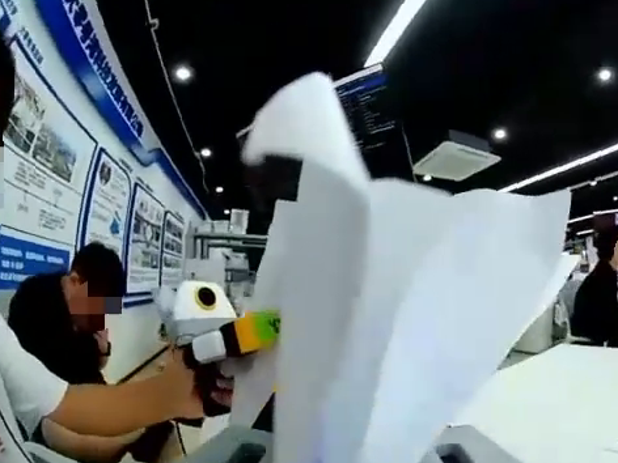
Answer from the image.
Input: camera-to-point at column 240, row 224 minus camera-to-point at column 212, row 410 in feet? Answer in a sentence.
Output: The depth of the point at column 240, row 224 exceeds that of the point at column 212, row 410 by 15.3 feet.
Input: hey which is further back, the point at column 410, row 85 or the point at column 148, row 402
Answer in a sentence.
Output: Out of the point at column 410, row 85 and the point at column 148, row 402, the one further from the camera is the point at column 410, row 85.
Input: I'm trying to tell which is farther from the camera, the point at column 130, row 130 or the point at column 151, row 360. Answer in a sentence.
Output: Of the point at column 130, row 130 and the point at column 151, row 360, the one sitting further away is the point at column 151, row 360.
Input: Compute the depth of the point at column 347, row 93 in camera coordinates. (in feet) Answer in a sentence.
Output: From the viewpoint of this photo, the point at column 347, row 93 is 2.2 feet away.
Input: How far is the point at column 130, row 130 from the point at column 151, row 360 in feet? Reply in plain English.
Output: Straight-line distance, the point at column 130, row 130 to the point at column 151, row 360: 7.8 feet.
Input: The point at column 410, row 85 is how far from the point at column 212, row 410 in feet? Answer in a sentence.
Output: The direct distance between the point at column 212, row 410 and the point at column 410, row 85 works out to 9.6 feet.
